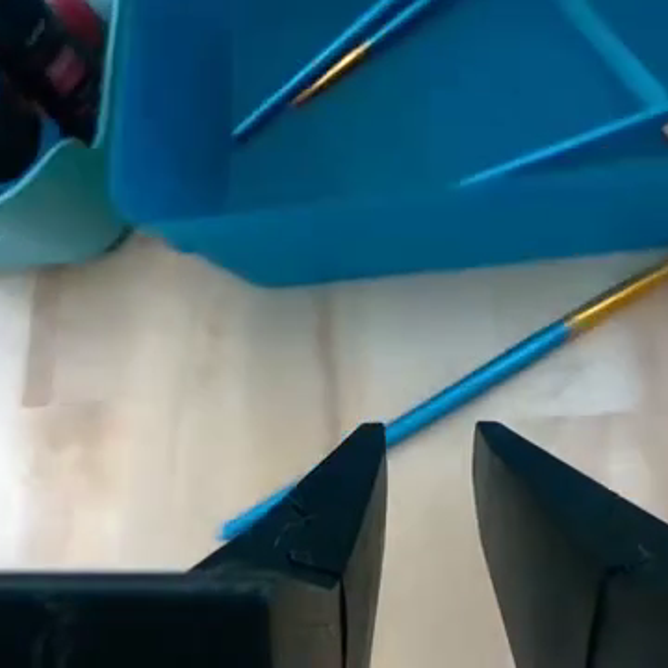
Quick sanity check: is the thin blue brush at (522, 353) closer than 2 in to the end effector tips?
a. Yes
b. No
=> b
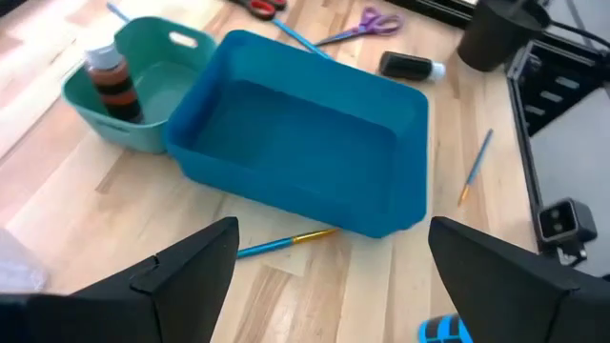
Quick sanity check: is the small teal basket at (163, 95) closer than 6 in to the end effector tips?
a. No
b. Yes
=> a
